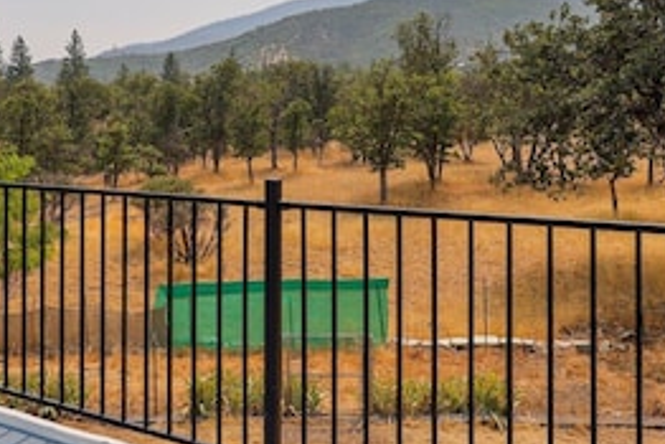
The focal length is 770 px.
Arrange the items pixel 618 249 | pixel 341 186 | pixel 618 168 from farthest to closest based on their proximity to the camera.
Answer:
pixel 341 186
pixel 618 249
pixel 618 168

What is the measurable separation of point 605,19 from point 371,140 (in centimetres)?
894

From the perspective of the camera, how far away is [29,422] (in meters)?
2.85

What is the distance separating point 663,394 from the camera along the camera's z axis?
9.06 meters

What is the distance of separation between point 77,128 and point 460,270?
16863mm

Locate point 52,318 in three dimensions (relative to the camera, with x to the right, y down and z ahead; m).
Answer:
(-4.18, 1.43, 11.17)

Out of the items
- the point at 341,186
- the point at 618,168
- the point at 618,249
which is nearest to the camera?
the point at 618,168

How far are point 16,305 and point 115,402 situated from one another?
18.2ft

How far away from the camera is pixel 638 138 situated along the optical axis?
38.9 feet

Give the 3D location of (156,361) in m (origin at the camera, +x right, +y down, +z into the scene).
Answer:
(-2.11, 1.62, 9.13)

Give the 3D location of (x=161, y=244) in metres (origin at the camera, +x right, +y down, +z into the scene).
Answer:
(-3.69, 0.47, 16.23)

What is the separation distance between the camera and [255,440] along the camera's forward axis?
19.9 feet

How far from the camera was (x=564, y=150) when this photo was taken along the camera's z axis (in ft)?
42.0

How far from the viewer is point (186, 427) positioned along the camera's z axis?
5646mm

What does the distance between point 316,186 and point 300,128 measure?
12.4ft

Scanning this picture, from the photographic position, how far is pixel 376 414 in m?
7.15

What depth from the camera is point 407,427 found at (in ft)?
23.0

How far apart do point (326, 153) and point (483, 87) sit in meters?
11.5

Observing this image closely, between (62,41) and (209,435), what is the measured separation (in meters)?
47.6

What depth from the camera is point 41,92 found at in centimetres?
2225

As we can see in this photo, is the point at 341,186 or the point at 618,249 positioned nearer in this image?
the point at 618,249

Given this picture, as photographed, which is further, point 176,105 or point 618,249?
point 176,105
